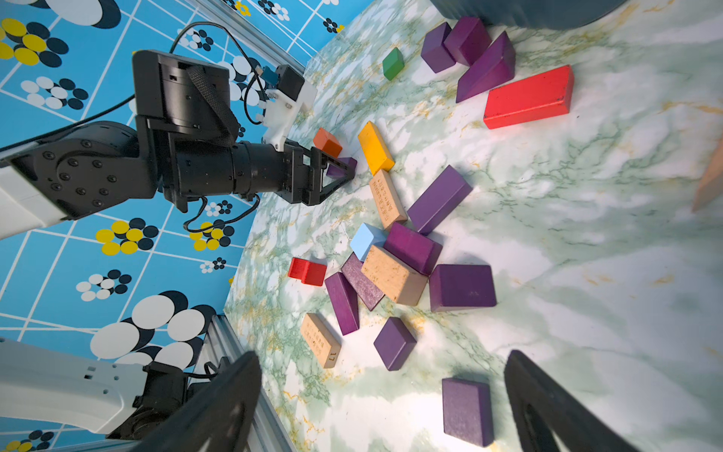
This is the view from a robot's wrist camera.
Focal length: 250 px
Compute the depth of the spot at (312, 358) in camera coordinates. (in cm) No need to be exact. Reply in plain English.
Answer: In camera coordinates, the spot at (312, 358) has a depth of 31 centimetres.
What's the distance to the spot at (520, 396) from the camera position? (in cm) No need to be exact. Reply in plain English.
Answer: The range from the camera to the spot at (520, 396) is 8 centimetres.
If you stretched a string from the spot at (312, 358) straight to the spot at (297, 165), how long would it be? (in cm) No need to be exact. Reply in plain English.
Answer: The estimated distance from the spot at (297, 165) to the spot at (312, 358) is 22 centimetres.
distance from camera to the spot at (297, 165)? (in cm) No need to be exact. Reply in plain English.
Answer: In this image, the depth of the spot at (297, 165) is roughly 30 centimetres.
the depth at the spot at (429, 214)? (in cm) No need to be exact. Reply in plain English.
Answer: From the viewpoint of this photo, the spot at (429, 214) is 23 centimetres away.
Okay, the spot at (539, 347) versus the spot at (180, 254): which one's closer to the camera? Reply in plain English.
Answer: In the comparison between the spot at (539, 347) and the spot at (180, 254), the closer to the camera is the spot at (539, 347).
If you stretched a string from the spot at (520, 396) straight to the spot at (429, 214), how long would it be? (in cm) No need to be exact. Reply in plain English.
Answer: The Euclidean distance from the spot at (520, 396) to the spot at (429, 214) measures 16 centimetres.
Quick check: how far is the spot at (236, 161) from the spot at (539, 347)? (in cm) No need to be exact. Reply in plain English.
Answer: distance from the spot at (236, 161) to the spot at (539, 347) is roughly 31 centimetres
